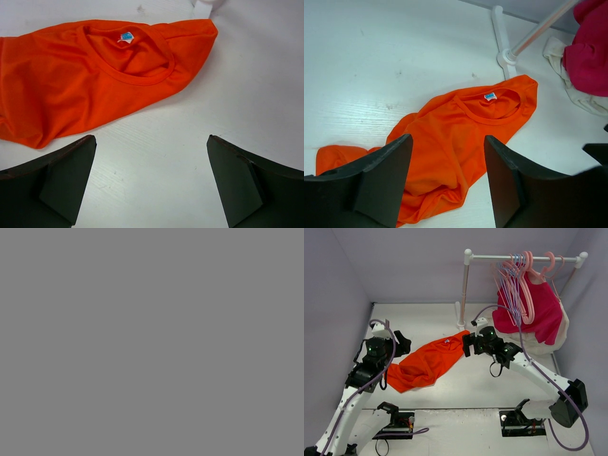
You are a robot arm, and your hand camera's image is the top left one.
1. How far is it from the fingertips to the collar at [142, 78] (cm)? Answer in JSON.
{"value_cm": 18.1}
